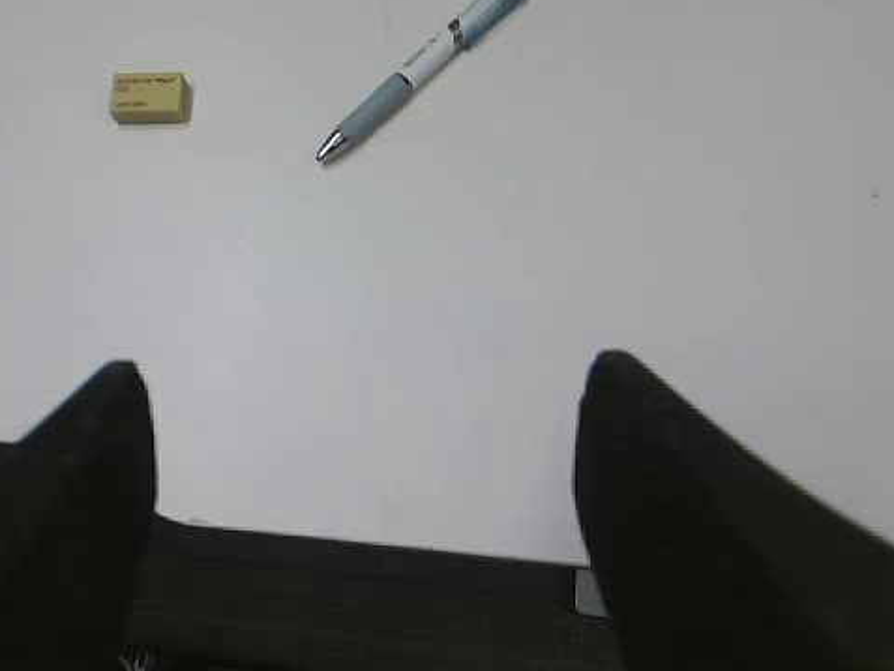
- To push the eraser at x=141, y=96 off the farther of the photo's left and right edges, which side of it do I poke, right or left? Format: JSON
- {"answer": "left"}
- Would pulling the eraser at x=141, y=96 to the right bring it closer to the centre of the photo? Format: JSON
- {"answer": "yes"}
